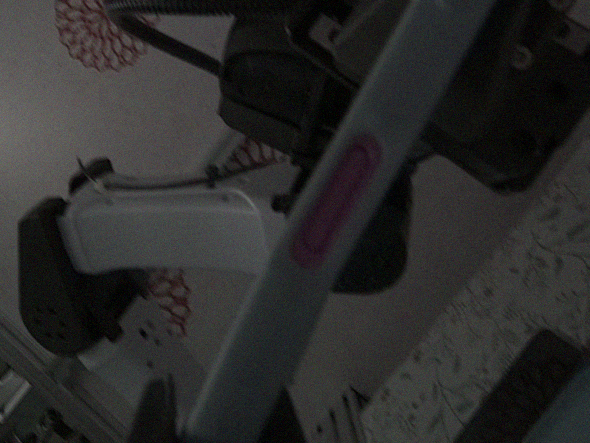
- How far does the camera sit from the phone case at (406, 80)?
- The camera is 8.1 centimetres from the phone case at (406, 80).
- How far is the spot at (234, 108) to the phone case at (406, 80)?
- About 20.7 centimetres apart.
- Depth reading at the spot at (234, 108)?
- That's 27.8 centimetres.
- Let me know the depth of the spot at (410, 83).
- Looks like 8.1 centimetres.
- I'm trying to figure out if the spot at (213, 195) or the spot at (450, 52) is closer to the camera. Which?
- the spot at (450, 52)
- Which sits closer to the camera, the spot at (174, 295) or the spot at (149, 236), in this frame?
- That's the spot at (149, 236).
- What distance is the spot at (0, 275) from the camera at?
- I'd estimate 77.6 centimetres.
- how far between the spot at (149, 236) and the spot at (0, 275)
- Best guess: 58.1 centimetres.
